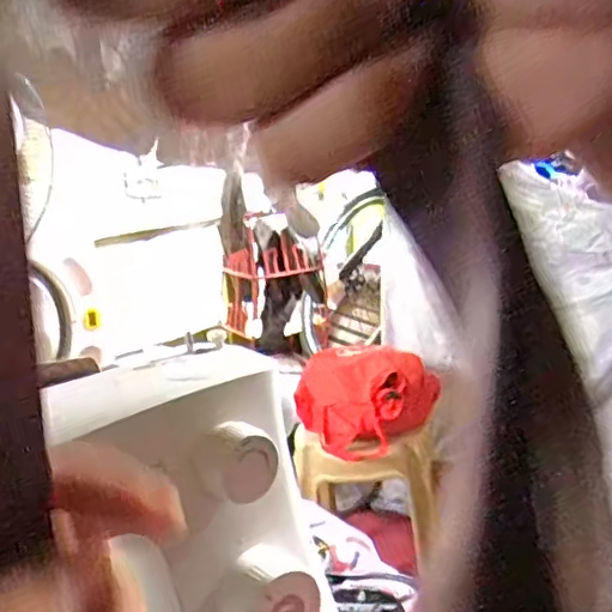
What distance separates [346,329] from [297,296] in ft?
0.660

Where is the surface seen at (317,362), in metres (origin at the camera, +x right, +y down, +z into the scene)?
(0.028, 0.130, 1.547)

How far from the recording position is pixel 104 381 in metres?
0.432

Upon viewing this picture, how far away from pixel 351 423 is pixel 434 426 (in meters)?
0.456

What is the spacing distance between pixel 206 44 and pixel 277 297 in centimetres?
215.9

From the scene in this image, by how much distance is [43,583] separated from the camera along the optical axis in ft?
0.422

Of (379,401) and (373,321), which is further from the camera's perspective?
(373,321)

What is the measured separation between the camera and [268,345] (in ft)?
7.746

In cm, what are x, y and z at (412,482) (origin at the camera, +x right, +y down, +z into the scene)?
(22.7, 37.5, 143.3)

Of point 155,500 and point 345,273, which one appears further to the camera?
point 345,273

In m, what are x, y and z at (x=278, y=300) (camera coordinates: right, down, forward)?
(-0.093, -0.020, 2.273)

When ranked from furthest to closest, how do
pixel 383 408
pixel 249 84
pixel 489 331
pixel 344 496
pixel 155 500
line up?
pixel 344 496 → pixel 489 331 → pixel 383 408 → pixel 155 500 → pixel 249 84

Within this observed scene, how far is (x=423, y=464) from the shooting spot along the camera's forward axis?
1490mm

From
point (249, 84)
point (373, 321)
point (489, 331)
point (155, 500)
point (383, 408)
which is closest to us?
point (249, 84)

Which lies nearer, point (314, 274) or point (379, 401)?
point (379, 401)

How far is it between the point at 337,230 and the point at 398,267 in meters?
0.692

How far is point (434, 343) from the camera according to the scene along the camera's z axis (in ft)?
5.627

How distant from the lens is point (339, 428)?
1.430m

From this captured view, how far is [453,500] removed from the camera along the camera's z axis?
1715 mm

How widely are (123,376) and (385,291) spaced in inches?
55.26

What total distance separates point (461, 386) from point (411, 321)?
0.207 m

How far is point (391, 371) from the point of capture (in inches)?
54.49

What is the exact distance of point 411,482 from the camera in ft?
4.705
